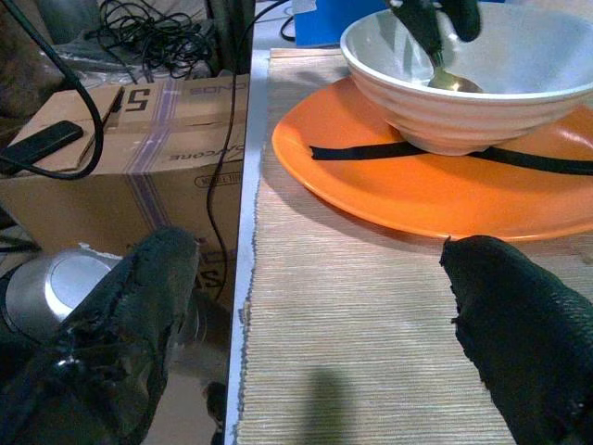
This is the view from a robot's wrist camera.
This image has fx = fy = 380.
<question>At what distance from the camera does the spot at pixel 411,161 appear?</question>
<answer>247 mm</answer>
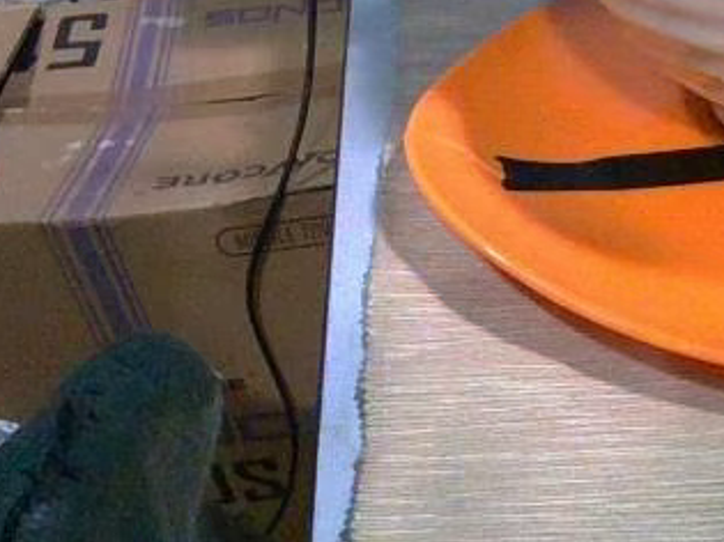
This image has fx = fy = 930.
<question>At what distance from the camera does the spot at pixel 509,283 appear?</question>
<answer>228 mm</answer>
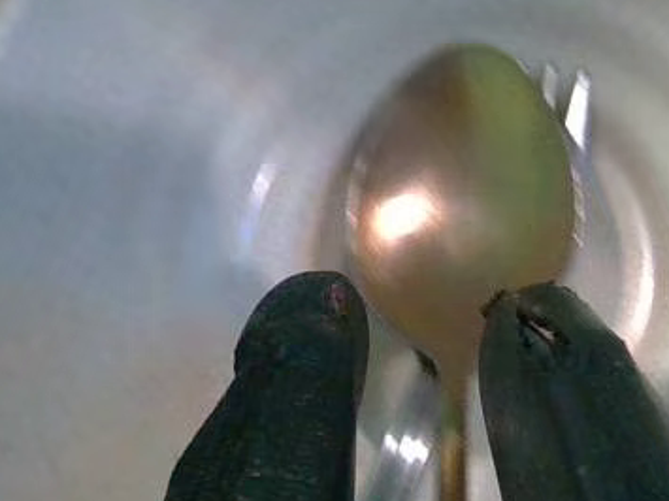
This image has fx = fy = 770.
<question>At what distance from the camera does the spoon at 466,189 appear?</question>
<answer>128 mm</answer>
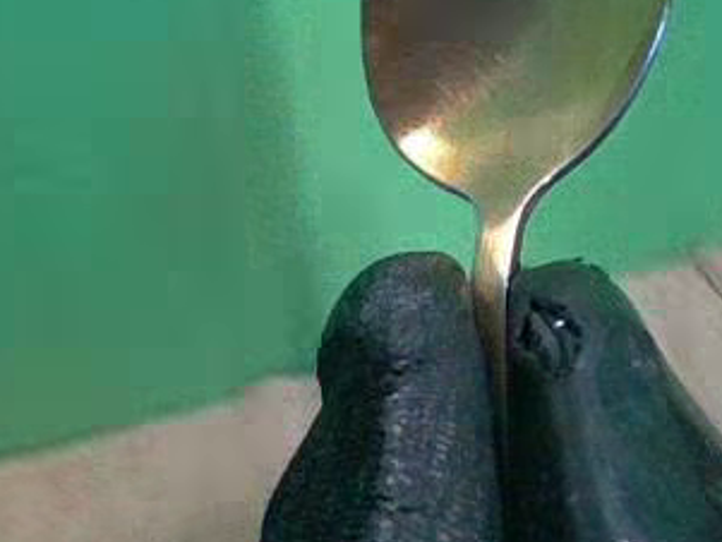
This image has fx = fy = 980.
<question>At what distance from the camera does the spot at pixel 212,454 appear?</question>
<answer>307 mm</answer>
